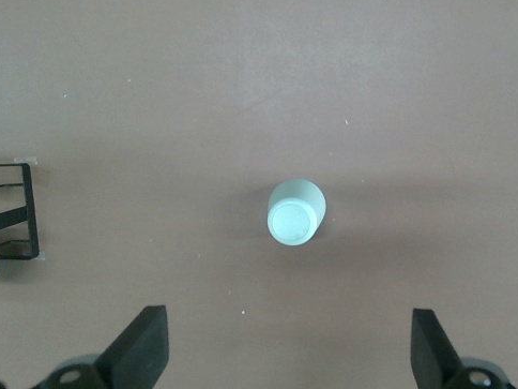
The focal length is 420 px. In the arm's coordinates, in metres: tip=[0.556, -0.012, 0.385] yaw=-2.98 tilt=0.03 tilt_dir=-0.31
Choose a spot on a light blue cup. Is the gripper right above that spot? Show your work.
Light blue cup: pixel (295, 200)
Going straight down, the gripper lands at: (318, 182)
Offset right in the picture ≈ -0.024 m
Offset up in the picture ≈ -0.008 m
Picture right, in the arm's axes = (cos(yaw), sin(yaw)) = (cos(-2.98), sin(-2.98)) = (-0.987, -0.161)
Picture up, in the arm's axes = (-sin(yaw), cos(yaw)) = (0.161, -0.987)
Move = offset right × picture right + offset up × picture up = -0.024 × (-0.987, -0.161) + (-0.008) × (0.161, -0.987) = (0.022, 0.012) m
New position = tip + move = (0.556, -0.012) + (0.022, 0.012) = (0.578, 0.000) m
Length of the move = √(0.022² + 0.012²) = 0.025 m
Lined up (within 0.02 m)? 0.025 ≥ 0.02, so no
